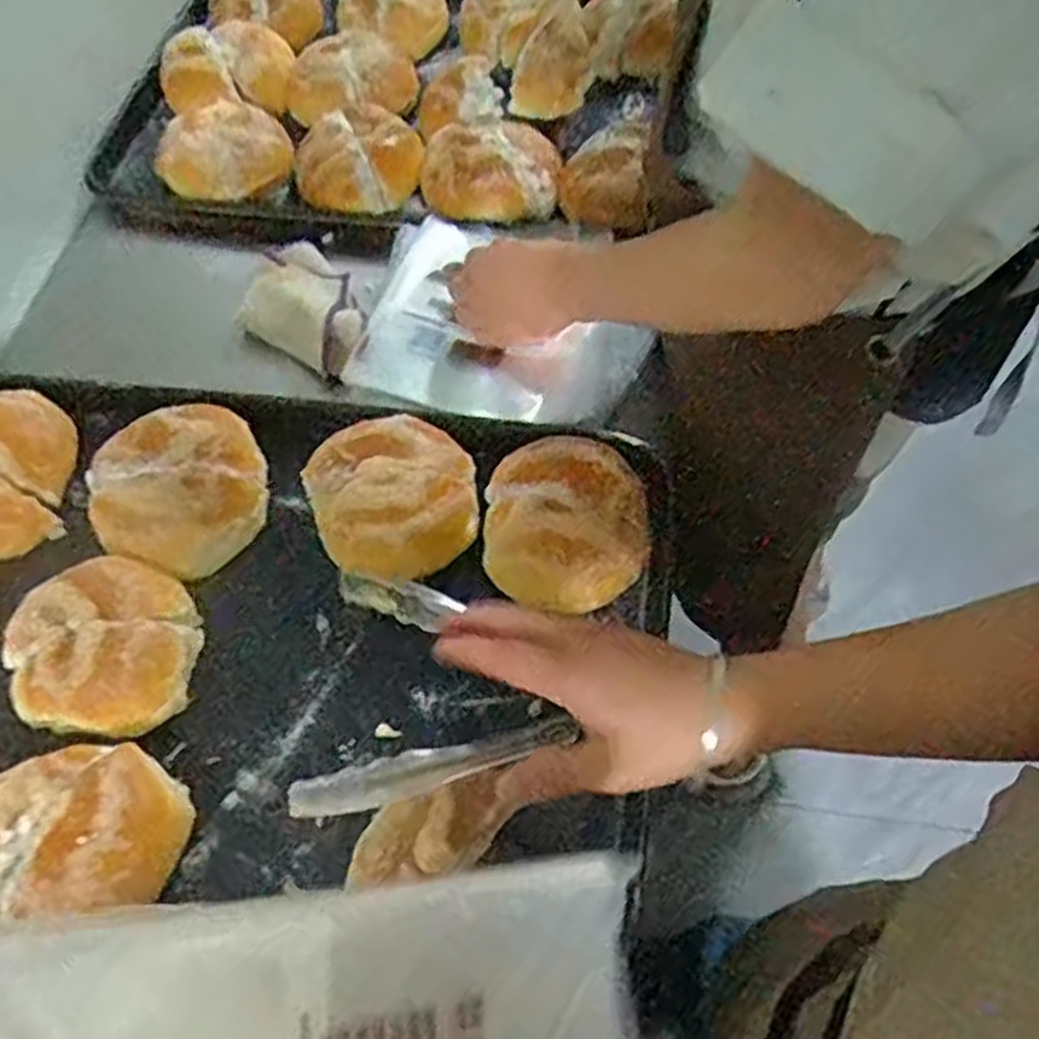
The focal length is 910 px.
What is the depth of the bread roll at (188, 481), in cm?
66.4
